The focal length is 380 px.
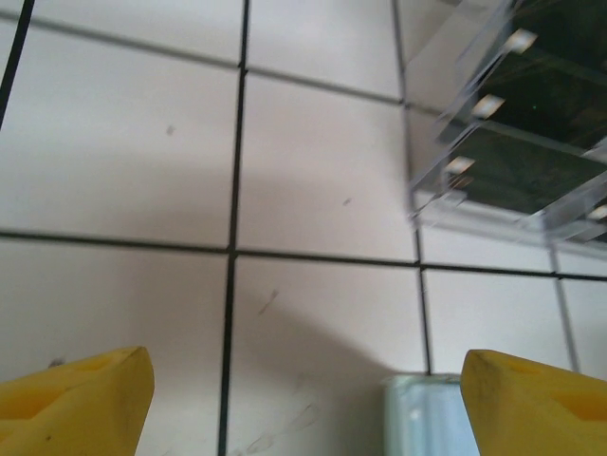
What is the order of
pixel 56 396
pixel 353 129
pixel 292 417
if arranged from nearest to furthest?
pixel 56 396, pixel 292 417, pixel 353 129

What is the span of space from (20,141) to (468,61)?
20.3 cm

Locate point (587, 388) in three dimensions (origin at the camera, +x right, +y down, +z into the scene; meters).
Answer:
(0.054, 0.030, 0.071)

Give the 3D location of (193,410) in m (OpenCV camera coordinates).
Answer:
(-0.043, 0.071, 0.147)

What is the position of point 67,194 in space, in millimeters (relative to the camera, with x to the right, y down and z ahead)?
(-97, -15, 155)

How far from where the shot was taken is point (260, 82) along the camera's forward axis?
20.0 centimetres

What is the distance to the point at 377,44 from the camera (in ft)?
0.775

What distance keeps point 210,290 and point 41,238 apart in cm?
6.9

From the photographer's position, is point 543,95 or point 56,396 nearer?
point 56,396

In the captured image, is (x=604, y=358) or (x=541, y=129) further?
(x=604, y=358)

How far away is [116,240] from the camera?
156 millimetres

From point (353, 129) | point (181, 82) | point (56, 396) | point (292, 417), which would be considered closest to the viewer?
point (56, 396)

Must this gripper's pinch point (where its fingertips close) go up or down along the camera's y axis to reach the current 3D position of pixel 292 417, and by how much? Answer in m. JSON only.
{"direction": "down", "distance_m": 0.045}

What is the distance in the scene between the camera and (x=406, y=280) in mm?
195

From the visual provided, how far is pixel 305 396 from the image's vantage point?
16.2cm

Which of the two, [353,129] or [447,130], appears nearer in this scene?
[447,130]

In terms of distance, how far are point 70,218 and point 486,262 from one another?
0.211 metres

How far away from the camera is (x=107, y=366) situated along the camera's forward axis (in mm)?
79

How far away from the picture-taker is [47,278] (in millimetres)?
144

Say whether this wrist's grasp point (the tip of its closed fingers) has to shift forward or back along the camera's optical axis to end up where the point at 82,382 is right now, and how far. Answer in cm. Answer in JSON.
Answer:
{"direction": "back", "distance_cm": 2.2}

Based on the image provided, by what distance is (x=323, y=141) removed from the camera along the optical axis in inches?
7.97

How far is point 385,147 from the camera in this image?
215 mm

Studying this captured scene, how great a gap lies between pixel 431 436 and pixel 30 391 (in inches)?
6.47

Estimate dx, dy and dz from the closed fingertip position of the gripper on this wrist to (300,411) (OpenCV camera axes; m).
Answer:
(-0.002, 0.043, 0.066)

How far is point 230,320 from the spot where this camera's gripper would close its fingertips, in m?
0.075

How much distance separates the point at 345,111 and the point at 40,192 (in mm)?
154

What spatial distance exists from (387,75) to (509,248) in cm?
12.9
